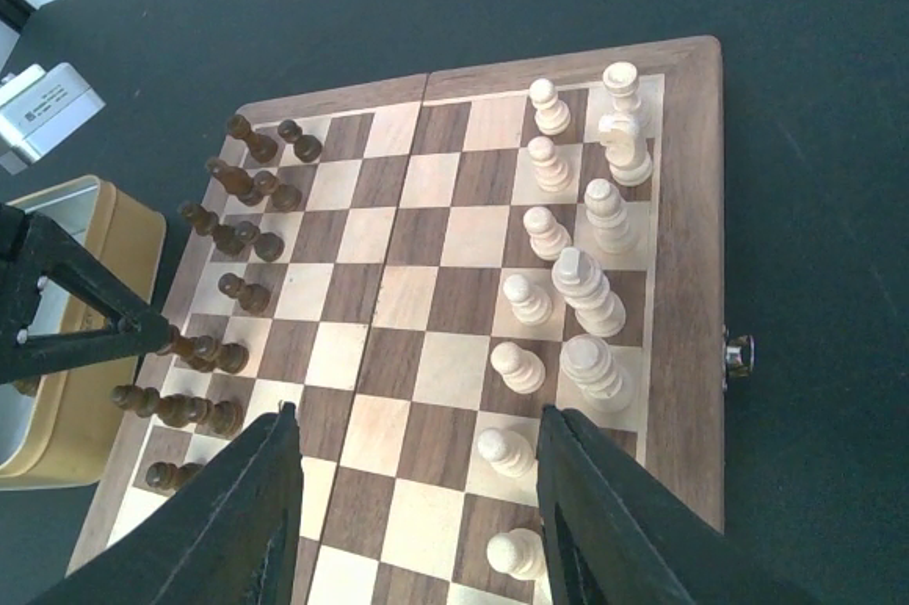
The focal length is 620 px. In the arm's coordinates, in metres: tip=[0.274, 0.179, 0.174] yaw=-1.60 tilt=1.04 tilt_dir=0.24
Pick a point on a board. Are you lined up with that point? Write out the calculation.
Board: at (384, 318)
Spot straight below the gripper: (608, 527)
Error right in the image ≈ -0.081 m
Error up in the image ≈ 0.087 m
Image right, in the arm's axes = (cos(yaw), sin(yaw)) = (cos(-1.60), sin(-1.60)) = (-0.029, -1.000)
Image up, in the arm's axes = (-sin(yaw), cos(yaw)) = (1.000, -0.029)
Move = error right × image right + error up × image up = -0.081 × (-0.029, -1.000) + 0.087 × (1.000, -0.029) = (0.089, 0.078) m
New position = tip + move = (0.274, 0.179) + (0.089, 0.078) = (0.363, 0.257) m
Length of the move = √(0.089² + 0.078²) = 0.118 m
Lined up (within 0.02 m)? 0.118 ≥ 0.02, so no
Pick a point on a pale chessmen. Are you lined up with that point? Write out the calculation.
Pale chessmen: at (580, 279)
Spot straight below the gripper: (608, 527)
Error right in the image ≈ 0.015 m (measured in the arm's xy plane; from this camera angle, the point appears left of the landing spot)
Error up in the image ≈ 0.065 m
Image right, in the arm's axes = (cos(yaw), sin(yaw)) = (cos(-1.60), sin(-1.60)) = (-0.029, -1.000)
Image up, in the arm's axes = (-sin(yaw), cos(yaw)) = (1.000, -0.029)
Move = error right × image right + error up × image up = 0.015 × (-0.029, -1.000) + 0.065 × (1.000, -0.029) = (0.065, -0.017) m
New position = tip + move = (0.274, 0.179) + (0.065, -0.017) = (0.339, 0.162) m
Length of the move = √(0.065² + (-0.017)²) = 0.067 m
Lined up (within 0.02 m)? 0.067 ≥ 0.02, so no
